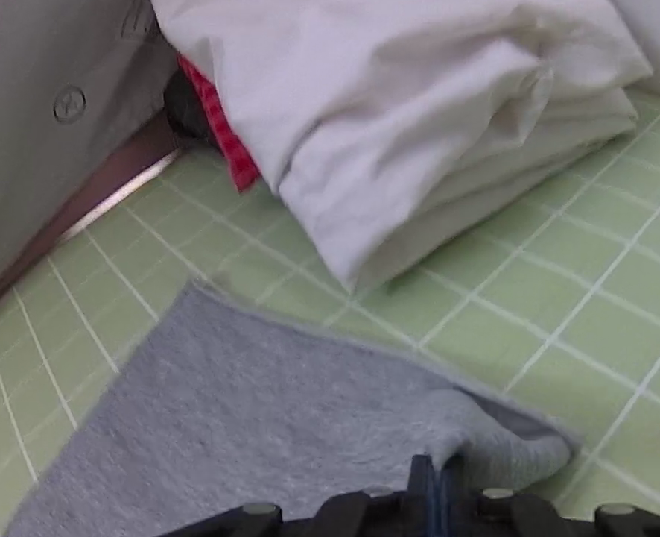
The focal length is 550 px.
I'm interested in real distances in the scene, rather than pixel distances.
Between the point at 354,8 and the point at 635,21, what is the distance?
0.701 ft

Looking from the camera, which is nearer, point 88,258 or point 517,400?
point 517,400

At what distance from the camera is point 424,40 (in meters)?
0.236

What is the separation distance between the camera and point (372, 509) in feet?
0.296

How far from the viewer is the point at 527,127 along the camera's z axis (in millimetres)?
259

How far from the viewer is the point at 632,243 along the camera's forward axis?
25.7cm

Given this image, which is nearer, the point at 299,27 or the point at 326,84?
the point at 326,84

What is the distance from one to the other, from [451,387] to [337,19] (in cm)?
19.6

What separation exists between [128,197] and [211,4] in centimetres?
18.9

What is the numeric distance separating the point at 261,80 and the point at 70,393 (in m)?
0.204

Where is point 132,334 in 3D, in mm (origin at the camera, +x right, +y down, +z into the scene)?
(-119, 36, 317)

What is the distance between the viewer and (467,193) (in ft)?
0.902

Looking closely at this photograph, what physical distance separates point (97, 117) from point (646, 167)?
16.09 inches

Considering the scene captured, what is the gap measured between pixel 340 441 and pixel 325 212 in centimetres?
9.8

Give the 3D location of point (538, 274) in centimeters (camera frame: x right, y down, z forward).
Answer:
(10.2, 0.2, 25.9)

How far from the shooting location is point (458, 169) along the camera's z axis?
26.2 cm

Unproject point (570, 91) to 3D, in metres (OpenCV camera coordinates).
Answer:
(0.122, -0.097, 0.265)

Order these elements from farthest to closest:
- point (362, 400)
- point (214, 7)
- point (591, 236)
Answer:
1. point (214, 7)
2. point (591, 236)
3. point (362, 400)

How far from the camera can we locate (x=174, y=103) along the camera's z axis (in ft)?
1.404

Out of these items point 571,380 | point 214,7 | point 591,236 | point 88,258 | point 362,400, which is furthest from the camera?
point 88,258

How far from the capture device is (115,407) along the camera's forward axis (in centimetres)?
27.8

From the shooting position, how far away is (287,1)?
30.5 centimetres

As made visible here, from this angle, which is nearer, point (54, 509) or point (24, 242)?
point (54, 509)
